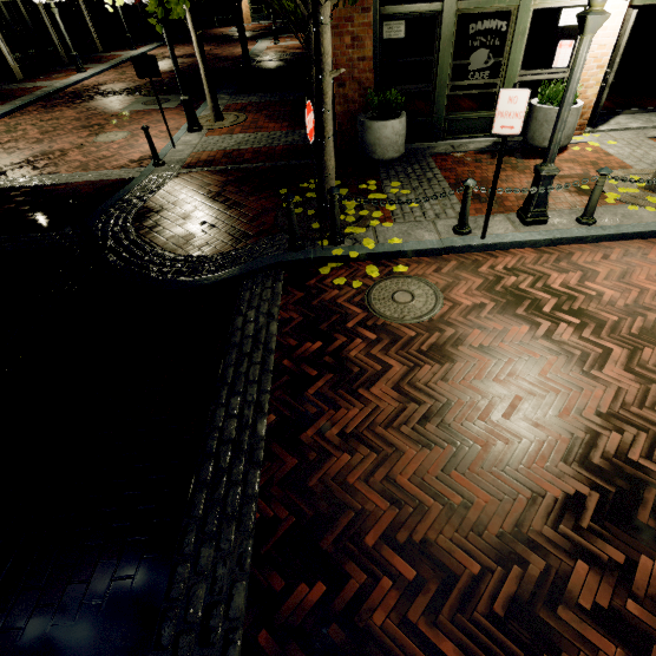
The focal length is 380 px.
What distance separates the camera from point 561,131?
16.6 feet

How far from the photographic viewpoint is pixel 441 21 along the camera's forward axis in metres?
7.39

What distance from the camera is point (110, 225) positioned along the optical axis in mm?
7300

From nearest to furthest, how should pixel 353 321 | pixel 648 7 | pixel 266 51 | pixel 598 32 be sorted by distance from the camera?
1. pixel 353 321
2. pixel 598 32
3. pixel 648 7
4. pixel 266 51

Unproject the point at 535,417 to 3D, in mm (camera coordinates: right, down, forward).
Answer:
(2030, 871, 3577)

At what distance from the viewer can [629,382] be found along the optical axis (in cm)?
375

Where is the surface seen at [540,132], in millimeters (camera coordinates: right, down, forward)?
(4605, -4197, 7907)

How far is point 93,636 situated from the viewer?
2685 mm

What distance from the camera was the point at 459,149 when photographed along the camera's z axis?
28.3 feet

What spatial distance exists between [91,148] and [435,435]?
41.0ft

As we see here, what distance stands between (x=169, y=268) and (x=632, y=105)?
12675 millimetres

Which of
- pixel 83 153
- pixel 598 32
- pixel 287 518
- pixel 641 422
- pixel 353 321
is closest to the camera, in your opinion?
pixel 287 518

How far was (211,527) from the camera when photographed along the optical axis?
3130mm

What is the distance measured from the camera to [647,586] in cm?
253

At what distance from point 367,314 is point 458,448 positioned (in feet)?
6.82

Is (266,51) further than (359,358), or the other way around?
(266,51)

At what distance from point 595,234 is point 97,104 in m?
18.1

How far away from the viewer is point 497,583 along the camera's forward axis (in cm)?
264

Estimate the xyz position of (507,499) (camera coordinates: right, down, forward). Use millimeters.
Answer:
(1500, 1426, 3050)

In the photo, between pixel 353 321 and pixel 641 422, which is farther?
pixel 353 321

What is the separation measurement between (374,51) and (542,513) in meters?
8.61

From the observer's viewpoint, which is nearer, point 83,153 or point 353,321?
point 353,321

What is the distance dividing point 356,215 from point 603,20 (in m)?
3.91
